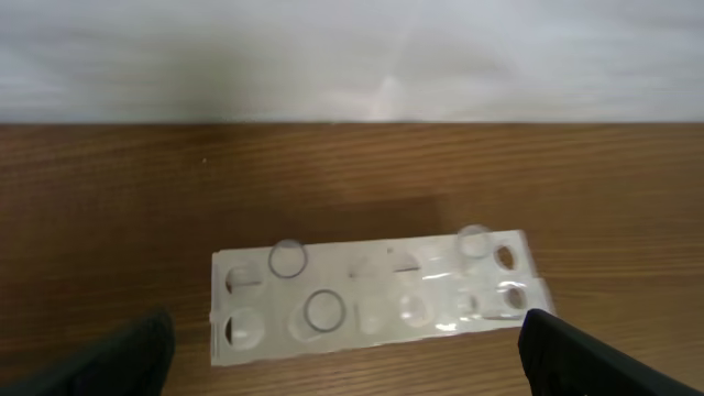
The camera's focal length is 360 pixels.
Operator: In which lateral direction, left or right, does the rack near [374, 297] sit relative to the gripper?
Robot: Should be right.
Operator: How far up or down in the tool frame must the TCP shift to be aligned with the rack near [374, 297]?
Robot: Shift 5.7 cm down.
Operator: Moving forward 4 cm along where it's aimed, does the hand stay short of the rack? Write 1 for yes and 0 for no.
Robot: 1
